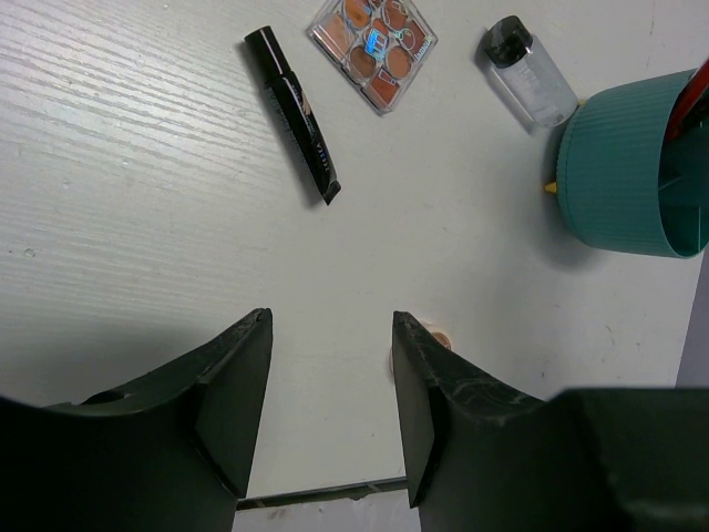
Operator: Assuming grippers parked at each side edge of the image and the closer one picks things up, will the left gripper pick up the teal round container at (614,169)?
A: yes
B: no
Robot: B: no
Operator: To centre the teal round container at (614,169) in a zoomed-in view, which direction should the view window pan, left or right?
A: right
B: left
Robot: A: right
